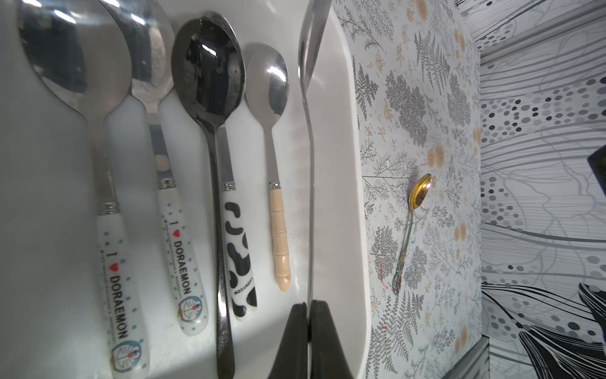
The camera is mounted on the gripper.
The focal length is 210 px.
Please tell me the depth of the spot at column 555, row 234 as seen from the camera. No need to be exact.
20 inches
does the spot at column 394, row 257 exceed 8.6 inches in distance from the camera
yes
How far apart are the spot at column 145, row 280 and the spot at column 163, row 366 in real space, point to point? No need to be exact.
2 inches
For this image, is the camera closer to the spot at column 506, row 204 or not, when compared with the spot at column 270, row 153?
no
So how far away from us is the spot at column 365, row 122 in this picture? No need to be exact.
10 inches
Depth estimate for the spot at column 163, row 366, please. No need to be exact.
5 inches
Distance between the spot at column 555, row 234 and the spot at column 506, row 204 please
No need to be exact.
4 inches
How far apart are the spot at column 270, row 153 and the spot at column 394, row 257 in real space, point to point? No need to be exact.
9 inches
